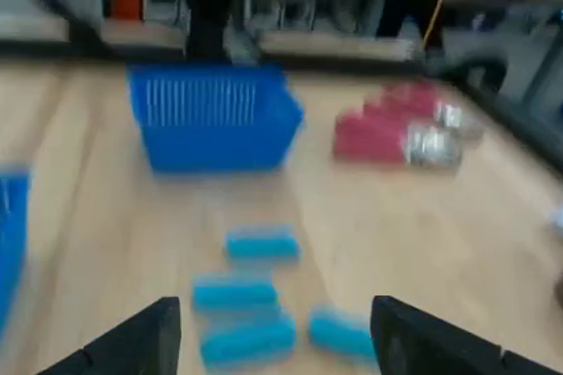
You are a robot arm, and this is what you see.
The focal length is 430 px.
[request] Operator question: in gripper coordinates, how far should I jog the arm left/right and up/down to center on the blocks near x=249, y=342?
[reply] 0.2 cm to the left, 8.9 cm down
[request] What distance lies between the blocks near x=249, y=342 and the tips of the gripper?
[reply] about 14.8 cm
